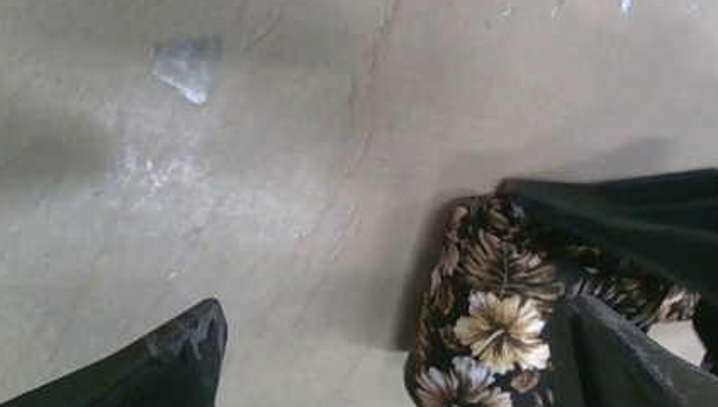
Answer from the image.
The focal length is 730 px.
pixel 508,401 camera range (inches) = 8.6
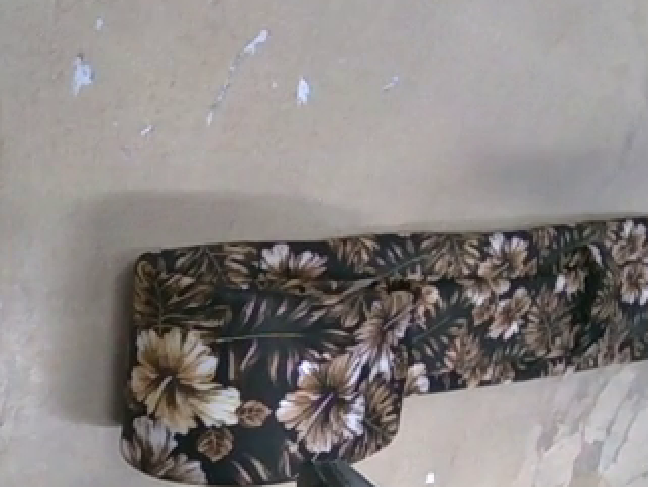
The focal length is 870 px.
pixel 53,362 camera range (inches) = 8.3
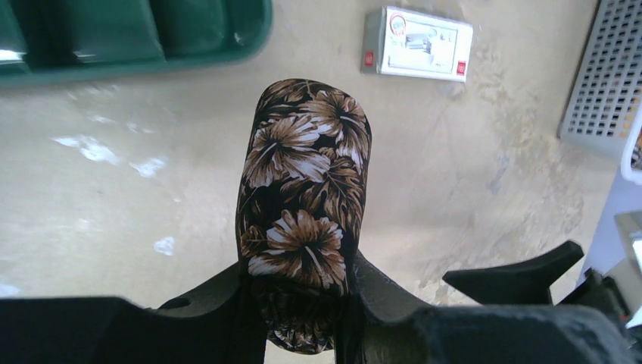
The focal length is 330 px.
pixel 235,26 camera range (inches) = 9.1
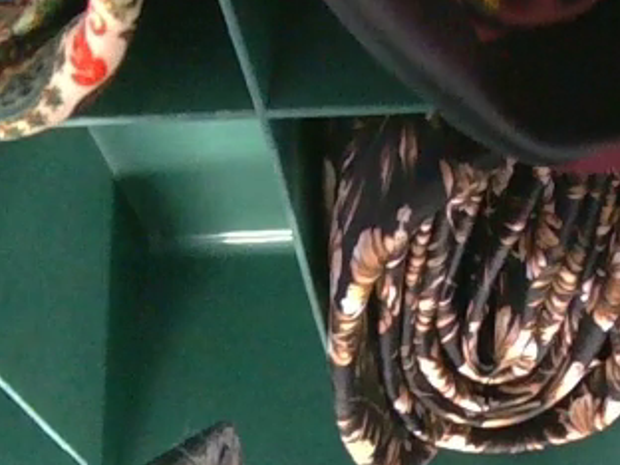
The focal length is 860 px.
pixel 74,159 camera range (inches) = 7.9
